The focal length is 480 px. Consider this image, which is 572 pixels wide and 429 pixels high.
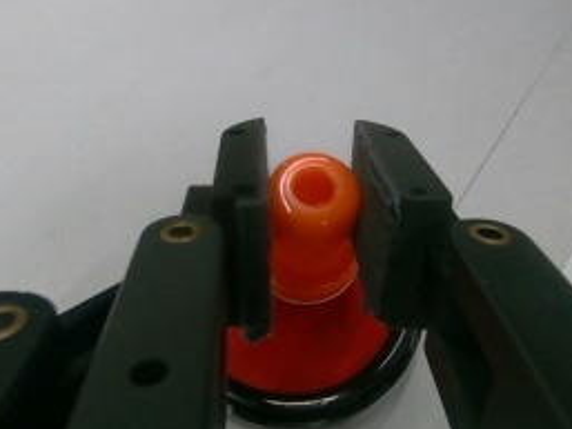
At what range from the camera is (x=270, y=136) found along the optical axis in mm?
167

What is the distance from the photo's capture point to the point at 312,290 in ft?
0.349

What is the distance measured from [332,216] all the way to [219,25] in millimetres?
133

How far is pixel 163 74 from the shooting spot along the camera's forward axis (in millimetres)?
182

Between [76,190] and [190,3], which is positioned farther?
[190,3]

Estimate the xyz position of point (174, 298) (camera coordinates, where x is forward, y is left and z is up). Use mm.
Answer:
(60, 14, -11)

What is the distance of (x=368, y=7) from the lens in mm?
208

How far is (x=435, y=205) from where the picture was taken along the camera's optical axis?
3.07 inches

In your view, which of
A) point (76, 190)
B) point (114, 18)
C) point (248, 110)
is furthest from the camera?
point (114, 18)

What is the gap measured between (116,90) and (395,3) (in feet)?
0.407

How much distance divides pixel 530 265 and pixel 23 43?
7.95 inches

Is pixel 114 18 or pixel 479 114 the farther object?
pixel 114 18

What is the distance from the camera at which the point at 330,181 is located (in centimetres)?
10.0

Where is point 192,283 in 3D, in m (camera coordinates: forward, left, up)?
(0.063, 0.012, -0.009)

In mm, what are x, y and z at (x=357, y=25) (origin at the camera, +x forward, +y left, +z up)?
(201, -30, 79)

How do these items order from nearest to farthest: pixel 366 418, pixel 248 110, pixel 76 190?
pixel 366 418
pixel 76 190
pixel 248 110

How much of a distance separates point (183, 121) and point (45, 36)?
77 mm

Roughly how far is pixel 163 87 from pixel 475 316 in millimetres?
147

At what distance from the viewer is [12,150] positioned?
161 millimetres

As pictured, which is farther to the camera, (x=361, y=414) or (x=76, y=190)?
(x=76, y=190)

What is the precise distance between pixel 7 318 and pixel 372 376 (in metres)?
0.079

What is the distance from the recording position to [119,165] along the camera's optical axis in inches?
6.22

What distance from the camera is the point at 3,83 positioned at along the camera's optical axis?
0.178 metres
